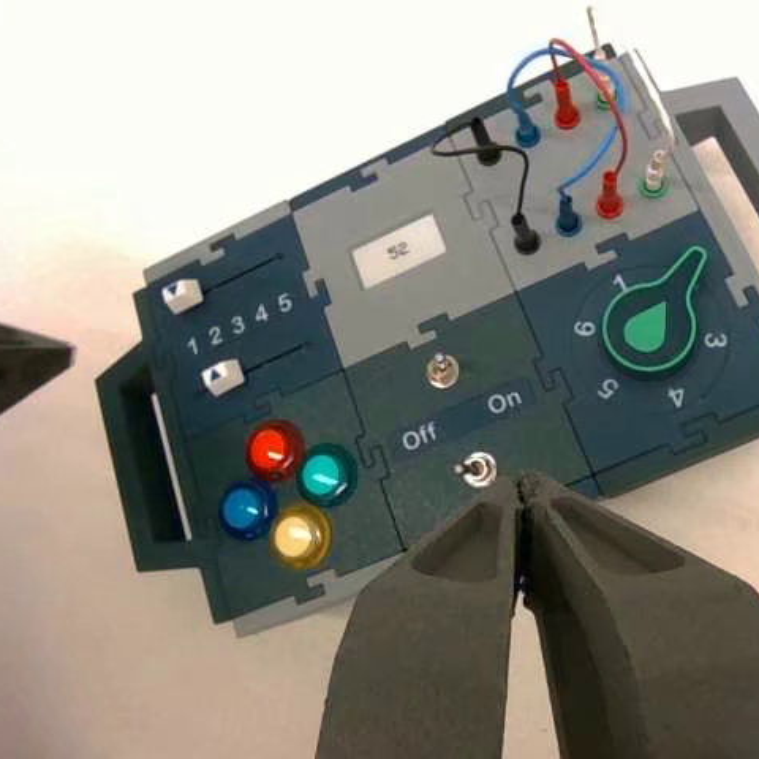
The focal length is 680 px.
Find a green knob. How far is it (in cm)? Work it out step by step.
Position in the image: (649, 324)
Edge pixels: (608, 303), (695, 314)
Size in pixels = sqrt((695 - 608)^2 + (314 - 303)^2) = 88 px
True size ≈ 3.9 cm
Distance = focal length * true size / size in pixels = 680 * 3.9 / 88 = 30.1 cm
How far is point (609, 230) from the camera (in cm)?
33.9
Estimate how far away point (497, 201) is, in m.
0.36
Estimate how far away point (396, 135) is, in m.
0.48
